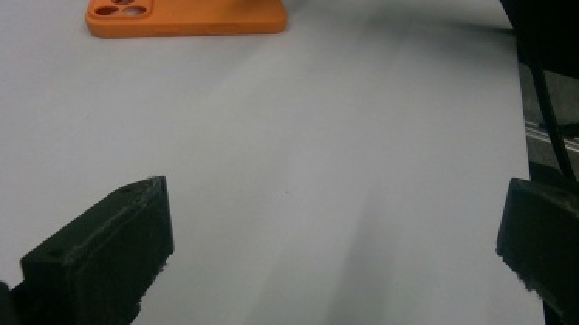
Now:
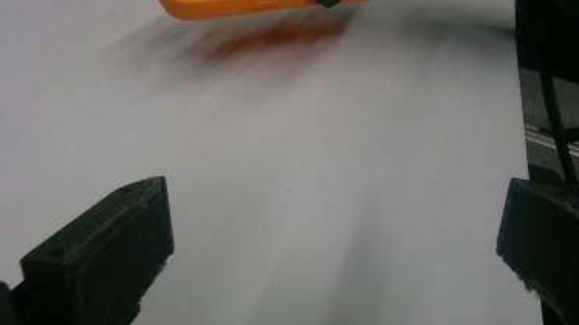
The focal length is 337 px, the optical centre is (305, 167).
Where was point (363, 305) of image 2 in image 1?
[363, 307]
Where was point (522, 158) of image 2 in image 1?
[523, 157]
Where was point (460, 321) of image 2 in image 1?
[461, 322]
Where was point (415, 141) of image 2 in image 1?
[415, 140]
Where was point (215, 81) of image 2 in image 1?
[214, 80]
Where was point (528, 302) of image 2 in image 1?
[530, 303]
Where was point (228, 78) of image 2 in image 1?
[226, 76]
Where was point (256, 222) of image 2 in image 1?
[255, 223]
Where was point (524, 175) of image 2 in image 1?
[524, 175]
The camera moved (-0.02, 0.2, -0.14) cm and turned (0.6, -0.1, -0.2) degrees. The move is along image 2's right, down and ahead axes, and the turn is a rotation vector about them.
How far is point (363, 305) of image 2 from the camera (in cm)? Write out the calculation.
Match in image 1: (363, 307)
Lens distortion: small
With the camera's turn undone = (363, 307) rotated by (-0.6, 0.1, 0.2) degrees = (363, 311)
Shift in y = 311 - 305 = 6 px, too small to triangulate
Depth by eye ≈ 14.9 cm
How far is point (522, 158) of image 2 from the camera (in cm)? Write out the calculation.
Match in image 1: (523, 157)
Lens distortion: small
With the camera's turn undone = (523, 157) rotated by (-0.6, 0.1, 0.2) degrees = (524, 161)
Shift in y = 161 - 158 = 3 px, too small to triangulate
Depth by eye ≈ 22.3 cm
